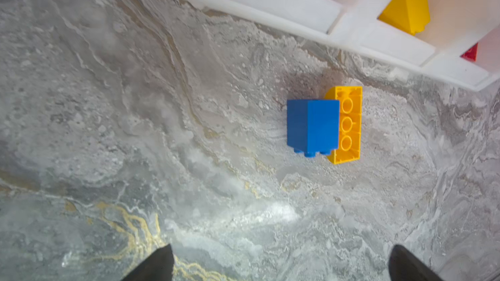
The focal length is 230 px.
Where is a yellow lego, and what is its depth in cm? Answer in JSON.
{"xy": [349, 95], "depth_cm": 20.7}
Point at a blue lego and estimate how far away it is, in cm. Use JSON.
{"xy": [313, 115], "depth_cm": 17.3}
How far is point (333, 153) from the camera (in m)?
0.199
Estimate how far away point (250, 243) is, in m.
0.196
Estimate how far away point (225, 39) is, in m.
0.166
